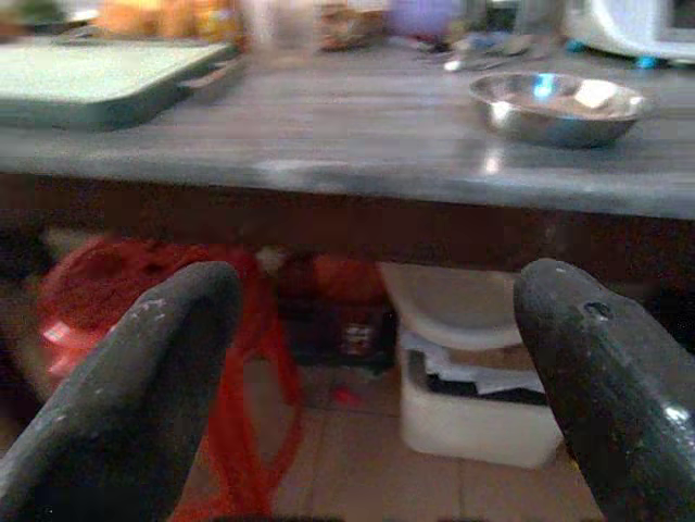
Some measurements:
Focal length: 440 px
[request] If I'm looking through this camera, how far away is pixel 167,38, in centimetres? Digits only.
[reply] 58.2
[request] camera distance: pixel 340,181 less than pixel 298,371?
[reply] Yes
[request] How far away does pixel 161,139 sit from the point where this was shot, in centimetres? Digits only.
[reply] 33.0
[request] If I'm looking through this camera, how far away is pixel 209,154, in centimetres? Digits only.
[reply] 30.5
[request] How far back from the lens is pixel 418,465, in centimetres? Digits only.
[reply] 83.9
